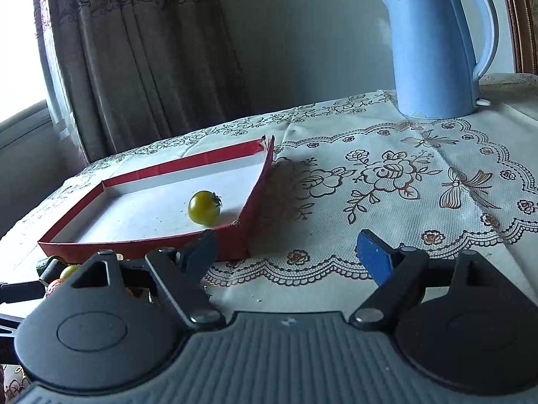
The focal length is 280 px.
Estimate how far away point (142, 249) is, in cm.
21.5
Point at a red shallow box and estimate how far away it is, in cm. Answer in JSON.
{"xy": [132, 214], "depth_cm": 34.1}
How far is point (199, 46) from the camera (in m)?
1.16
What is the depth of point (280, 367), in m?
0.04
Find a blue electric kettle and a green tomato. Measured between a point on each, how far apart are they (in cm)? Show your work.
Blue electric kettle: at (438, 72), depth ≈ 36.3 cm
Green tomato: at (204, 207), depth ≈ 26.6 cm
Difference in the image plane ≈ 36.1 cm
Depth difference = 36.3 − 26.6 = 9.7 cm
Total distance = √(difference in the image plane² + depth difference²) = √(36.1² + 9.7²) = 37.4 cm
